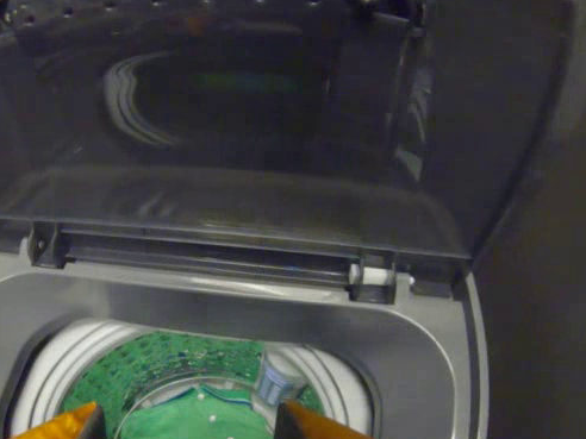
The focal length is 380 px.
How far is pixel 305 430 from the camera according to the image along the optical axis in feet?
0.387

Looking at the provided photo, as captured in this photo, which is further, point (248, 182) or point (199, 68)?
point (248, 182)

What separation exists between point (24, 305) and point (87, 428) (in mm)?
162

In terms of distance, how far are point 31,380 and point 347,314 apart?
0.765 feet

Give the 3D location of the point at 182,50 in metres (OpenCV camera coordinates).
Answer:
(-0.045, -0.092, 0.157)

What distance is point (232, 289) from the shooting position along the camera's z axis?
0.724 ft

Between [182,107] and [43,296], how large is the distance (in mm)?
175

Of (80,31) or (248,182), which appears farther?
(248,182)

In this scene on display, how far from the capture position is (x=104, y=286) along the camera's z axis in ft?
0.705

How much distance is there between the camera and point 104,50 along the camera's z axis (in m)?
0.151

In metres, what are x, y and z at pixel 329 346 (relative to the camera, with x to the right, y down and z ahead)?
(0.029, 0.099, 0.253)

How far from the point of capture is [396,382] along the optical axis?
230mm

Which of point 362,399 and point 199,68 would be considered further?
point 362,399

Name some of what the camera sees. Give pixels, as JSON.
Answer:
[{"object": "top-loading washing machine", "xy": [188, 327]}]

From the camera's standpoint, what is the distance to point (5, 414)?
0.180m

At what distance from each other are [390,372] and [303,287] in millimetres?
93

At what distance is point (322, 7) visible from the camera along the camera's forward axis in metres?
0.140

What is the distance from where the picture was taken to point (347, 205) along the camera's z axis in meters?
0.224
